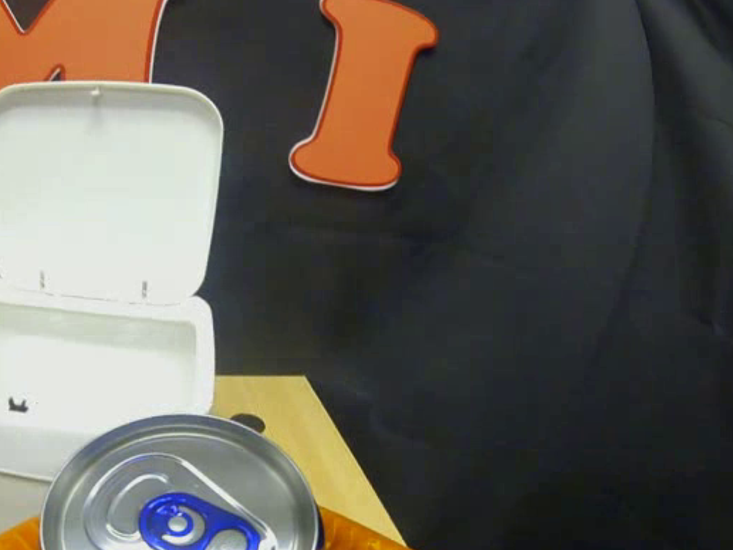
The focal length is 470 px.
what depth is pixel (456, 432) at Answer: About 763 mm from the camera.
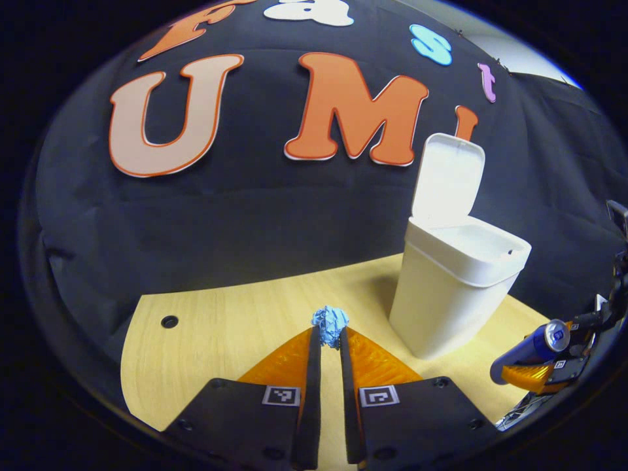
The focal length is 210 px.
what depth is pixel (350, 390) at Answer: About 63 mm from the camera.
